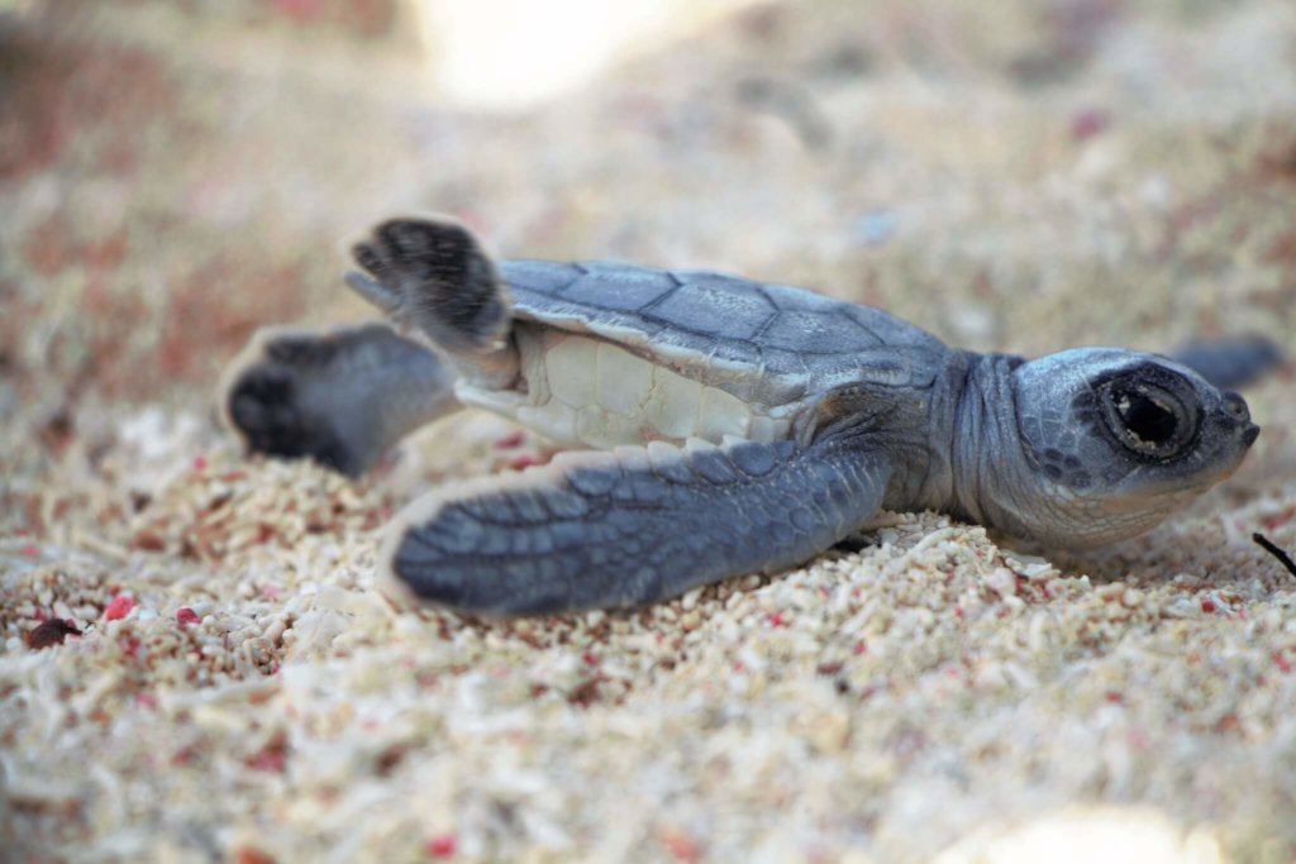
1. From the image, estimate how long the sea turtle hatchling really is. Use centimetres.
9.0cm
